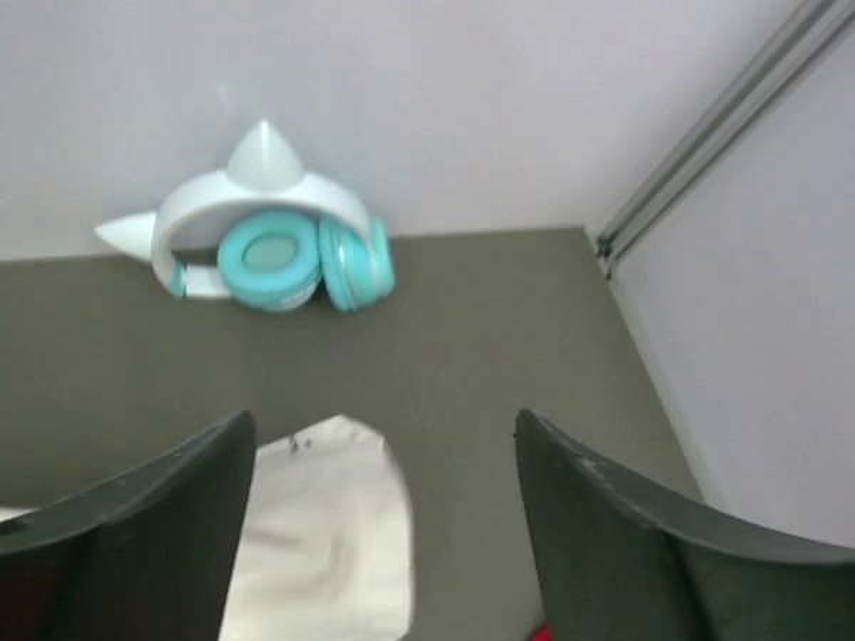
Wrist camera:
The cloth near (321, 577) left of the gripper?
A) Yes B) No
A) Yes
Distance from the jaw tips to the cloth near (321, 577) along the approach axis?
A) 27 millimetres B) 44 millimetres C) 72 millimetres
B) 44 millimetres
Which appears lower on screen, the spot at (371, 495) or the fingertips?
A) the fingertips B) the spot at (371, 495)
B) the spot at (371, 495)
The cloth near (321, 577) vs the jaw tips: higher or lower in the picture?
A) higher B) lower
B) lower
